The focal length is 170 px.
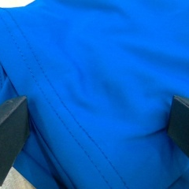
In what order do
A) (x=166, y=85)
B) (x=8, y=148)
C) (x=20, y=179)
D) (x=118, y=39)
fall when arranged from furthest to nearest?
(x=118, y=39) → (x=166, y=85) → (x=20, y=179) → (x=8, y=148)

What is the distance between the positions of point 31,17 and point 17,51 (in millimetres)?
39

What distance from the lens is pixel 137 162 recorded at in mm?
95

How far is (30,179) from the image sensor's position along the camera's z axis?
3.54 inches

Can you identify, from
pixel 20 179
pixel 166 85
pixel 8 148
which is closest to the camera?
pixel 8 148

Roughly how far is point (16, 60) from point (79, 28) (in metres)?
0.059

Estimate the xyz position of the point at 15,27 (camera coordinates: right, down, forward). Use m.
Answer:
(-0.057, -0.048, 0.120)

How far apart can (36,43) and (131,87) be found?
0.073 m

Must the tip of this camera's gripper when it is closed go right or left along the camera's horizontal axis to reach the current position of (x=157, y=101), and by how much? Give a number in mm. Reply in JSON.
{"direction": "right", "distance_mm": 38}

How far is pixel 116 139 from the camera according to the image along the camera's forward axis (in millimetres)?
97

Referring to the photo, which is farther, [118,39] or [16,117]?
[118,39]

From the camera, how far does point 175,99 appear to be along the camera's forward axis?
0.092m

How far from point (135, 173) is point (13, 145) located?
0.211ft

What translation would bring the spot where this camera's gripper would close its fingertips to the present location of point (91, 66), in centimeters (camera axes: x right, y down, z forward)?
(-0.3, -2.9, 1.0)

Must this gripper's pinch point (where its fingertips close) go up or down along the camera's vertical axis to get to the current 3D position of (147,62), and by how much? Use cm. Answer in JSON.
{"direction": "up", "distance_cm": 3.2}

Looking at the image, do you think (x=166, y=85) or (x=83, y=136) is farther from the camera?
(x=166, y=85)

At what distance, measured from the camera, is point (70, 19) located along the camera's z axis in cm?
14.3

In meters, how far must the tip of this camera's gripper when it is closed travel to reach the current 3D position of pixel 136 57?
0.050

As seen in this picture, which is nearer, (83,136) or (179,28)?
(83,136)

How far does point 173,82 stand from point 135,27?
5.7 cm

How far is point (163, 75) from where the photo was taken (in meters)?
0.124

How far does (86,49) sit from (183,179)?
104 mm

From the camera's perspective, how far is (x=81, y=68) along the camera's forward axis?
122mm

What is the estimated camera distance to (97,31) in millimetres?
141

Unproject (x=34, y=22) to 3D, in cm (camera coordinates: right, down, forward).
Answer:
(-4.7, -5.6, 13.0)

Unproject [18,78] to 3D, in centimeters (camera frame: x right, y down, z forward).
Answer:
(-4.6, -1.0, 10.1)

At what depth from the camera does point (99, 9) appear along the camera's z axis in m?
0.151
